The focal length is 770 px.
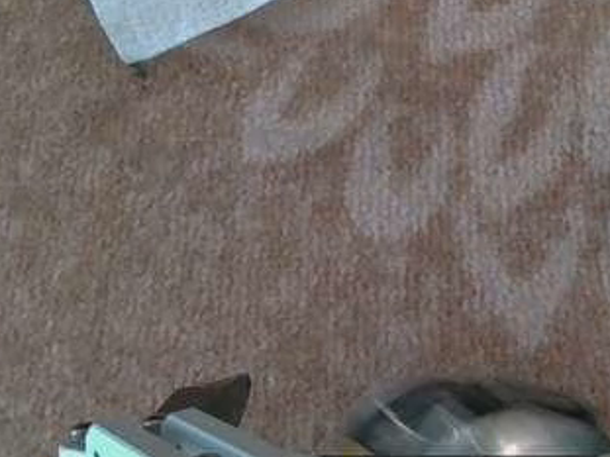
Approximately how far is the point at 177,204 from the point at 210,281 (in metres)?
0.03

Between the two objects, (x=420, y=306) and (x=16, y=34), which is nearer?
(x=420, y=306)

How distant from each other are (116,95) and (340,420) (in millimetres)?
140

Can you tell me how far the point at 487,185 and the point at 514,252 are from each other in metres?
0.02

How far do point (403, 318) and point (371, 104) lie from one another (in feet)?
0.25

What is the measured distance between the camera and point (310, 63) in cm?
27.4

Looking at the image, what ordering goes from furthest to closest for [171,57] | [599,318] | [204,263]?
1. [171,57]
2. [204,263]
3. [599,318]

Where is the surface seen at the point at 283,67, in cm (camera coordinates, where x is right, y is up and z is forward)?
(-0.7, 5.7, 27.5)

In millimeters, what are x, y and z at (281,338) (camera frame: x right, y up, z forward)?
(-7, -35, 245)

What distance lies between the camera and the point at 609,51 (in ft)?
0.84

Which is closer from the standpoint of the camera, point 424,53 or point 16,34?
point 424,53

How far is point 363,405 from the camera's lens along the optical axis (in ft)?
0.77

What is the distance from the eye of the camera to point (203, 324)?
25.1 cm

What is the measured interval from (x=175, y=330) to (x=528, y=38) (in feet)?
0.51

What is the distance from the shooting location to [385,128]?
0.858 ft

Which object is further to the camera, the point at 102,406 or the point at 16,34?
the point at 16,34

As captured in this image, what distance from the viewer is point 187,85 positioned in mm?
279

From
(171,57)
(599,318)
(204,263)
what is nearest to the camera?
(599,318)

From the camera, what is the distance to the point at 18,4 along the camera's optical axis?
0.30 meters

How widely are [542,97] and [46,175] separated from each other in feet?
0.57

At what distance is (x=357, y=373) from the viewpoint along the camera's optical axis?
0.781 feet

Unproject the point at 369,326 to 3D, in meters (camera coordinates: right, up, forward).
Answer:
(0.021, -0.031, 0.242)

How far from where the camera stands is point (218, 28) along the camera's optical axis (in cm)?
28.4
